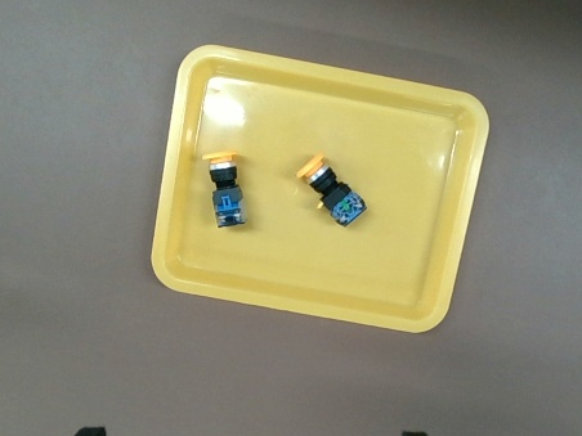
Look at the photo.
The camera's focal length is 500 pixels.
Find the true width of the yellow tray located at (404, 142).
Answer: 33.3 cm
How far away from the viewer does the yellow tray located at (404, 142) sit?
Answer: 55.6 cm
